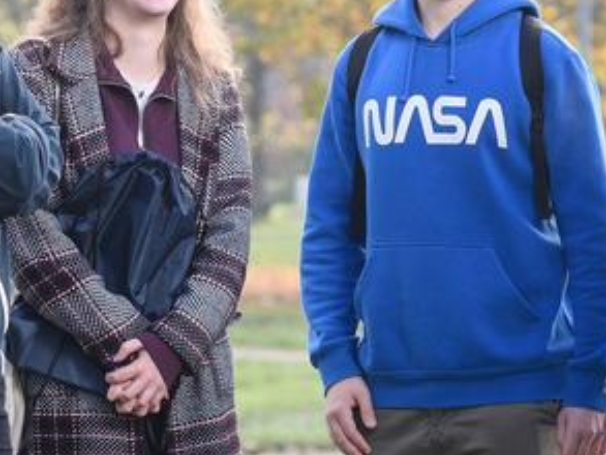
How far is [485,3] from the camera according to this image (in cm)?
1074

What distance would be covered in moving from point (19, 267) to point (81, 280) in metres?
0.15

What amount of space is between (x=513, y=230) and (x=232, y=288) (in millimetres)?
675

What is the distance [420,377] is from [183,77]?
0.90m

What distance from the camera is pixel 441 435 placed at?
34.7 feet

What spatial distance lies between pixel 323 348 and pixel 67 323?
2.94 ft

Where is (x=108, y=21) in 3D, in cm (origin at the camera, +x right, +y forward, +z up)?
(-46, 1062, 48)

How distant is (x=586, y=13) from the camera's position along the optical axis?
51728 mm

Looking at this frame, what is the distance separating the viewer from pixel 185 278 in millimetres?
10460

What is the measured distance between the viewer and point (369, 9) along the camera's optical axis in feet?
198

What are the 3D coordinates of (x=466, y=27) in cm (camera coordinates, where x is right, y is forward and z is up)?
(38, 1067, 47)

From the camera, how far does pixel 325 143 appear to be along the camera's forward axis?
11.0m

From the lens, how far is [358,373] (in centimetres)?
1080

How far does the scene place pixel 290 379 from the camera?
2205 inches

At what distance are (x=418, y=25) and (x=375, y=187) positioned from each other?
0.41 meters

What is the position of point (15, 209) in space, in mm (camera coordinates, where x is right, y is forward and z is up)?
(-566, 8906, 35)

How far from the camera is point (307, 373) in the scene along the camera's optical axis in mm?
57590
